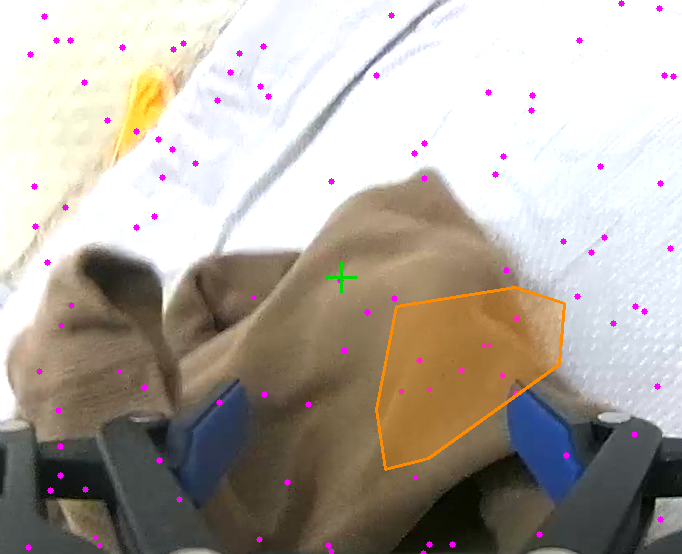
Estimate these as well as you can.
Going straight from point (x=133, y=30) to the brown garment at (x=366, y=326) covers 963 mm.
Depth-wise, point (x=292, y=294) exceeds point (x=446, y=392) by 51 mm.
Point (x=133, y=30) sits 975 mm from the camera.
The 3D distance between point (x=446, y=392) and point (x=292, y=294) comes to 77 mm.
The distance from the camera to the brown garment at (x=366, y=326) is 211 mm.
